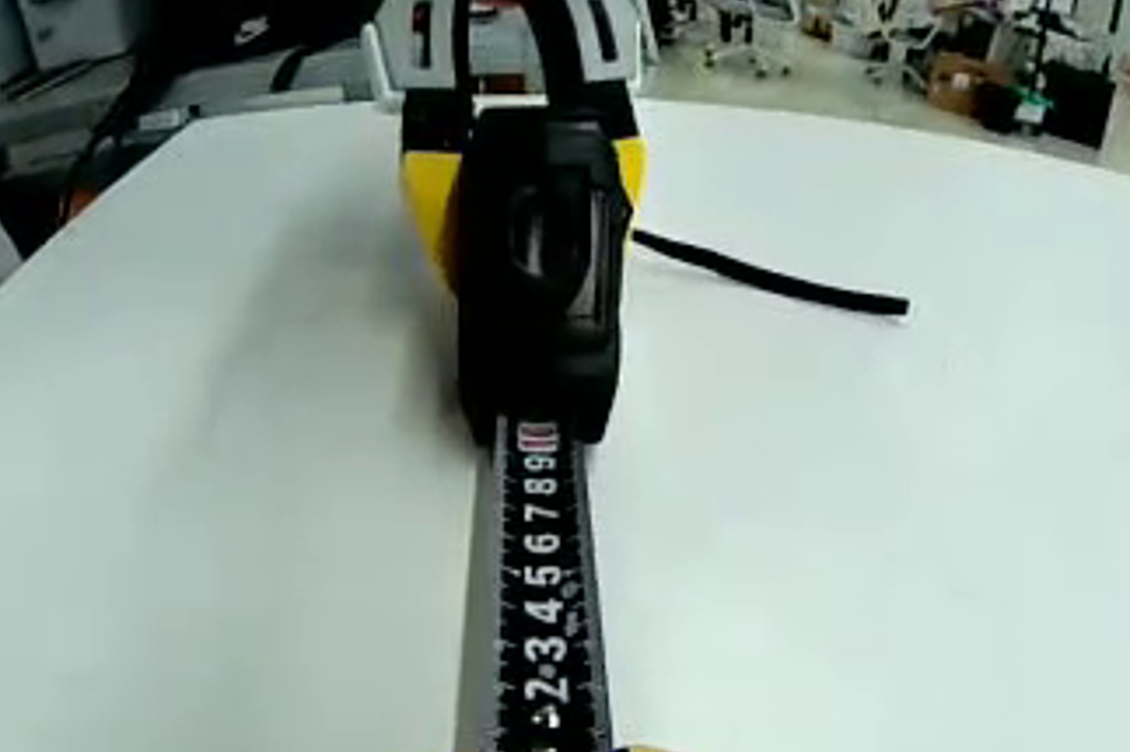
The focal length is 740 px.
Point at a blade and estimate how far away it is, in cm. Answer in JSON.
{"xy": [554, 701], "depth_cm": 13.1}
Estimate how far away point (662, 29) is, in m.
4.33
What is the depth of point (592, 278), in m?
0.19
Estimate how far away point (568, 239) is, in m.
0.19
